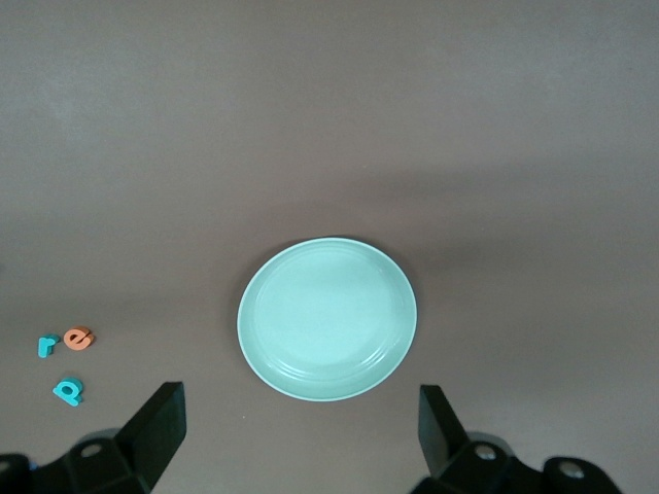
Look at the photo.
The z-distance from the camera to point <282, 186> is 0.414 m.
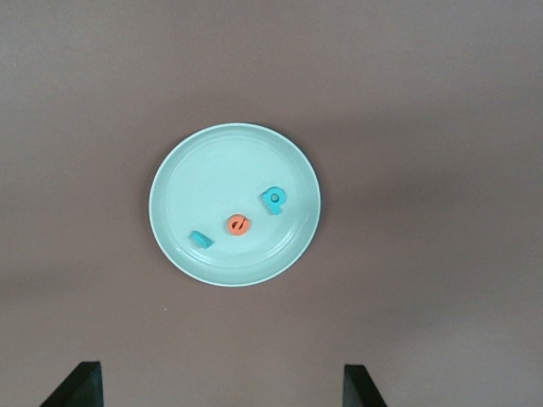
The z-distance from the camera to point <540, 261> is 0.591 m.
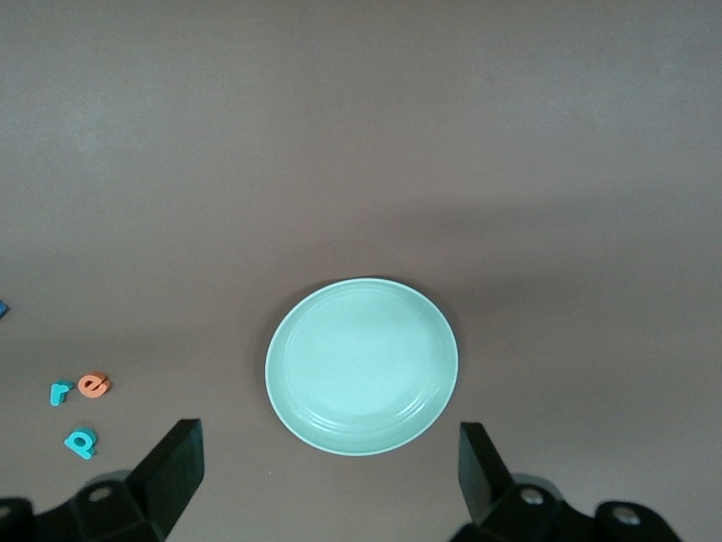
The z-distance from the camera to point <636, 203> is 0.455 m.
